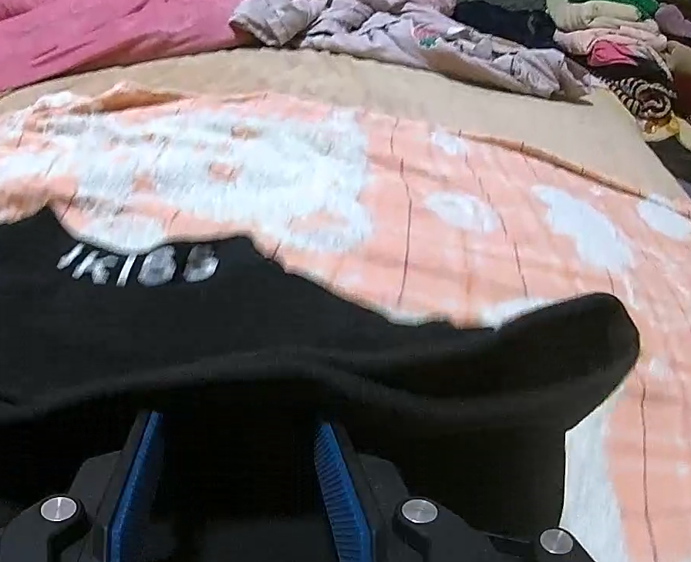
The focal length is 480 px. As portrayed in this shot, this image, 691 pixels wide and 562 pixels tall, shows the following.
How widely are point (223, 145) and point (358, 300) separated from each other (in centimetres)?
23.9

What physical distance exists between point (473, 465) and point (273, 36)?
890mm

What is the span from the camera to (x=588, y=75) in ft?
2.662

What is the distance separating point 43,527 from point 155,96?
556 mm

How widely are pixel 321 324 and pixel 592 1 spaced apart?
5.304 ft

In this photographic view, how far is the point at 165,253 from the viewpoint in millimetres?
245

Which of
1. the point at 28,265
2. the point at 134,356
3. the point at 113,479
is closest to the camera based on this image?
the point at 113,479

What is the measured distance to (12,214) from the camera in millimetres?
286

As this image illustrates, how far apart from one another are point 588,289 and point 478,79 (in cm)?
59.1

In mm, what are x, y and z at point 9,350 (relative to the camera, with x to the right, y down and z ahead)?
(-153, 31, 176)

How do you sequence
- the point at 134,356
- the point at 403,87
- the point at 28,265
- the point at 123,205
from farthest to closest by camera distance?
the point at 403,87
the point at 123,205
the point at 28,265
the point at 134,356

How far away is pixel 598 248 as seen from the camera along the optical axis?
0.365 metres

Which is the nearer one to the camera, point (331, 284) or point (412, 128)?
point (331, 284)

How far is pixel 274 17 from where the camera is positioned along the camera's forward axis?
2.684ft

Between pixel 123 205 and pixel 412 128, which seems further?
pixel 412 128

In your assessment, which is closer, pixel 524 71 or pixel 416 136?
pixel 416 136

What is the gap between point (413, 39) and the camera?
0.798 metres

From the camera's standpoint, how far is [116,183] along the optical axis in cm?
32.1

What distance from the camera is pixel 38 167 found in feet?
1.169

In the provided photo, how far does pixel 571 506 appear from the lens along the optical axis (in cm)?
17.6

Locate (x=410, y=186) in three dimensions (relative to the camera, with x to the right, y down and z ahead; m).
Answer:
(0.057, -0.079, 0.394)

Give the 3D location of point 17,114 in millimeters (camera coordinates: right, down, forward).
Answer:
(-394, -217, 458)

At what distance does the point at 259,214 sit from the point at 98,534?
0.914ft
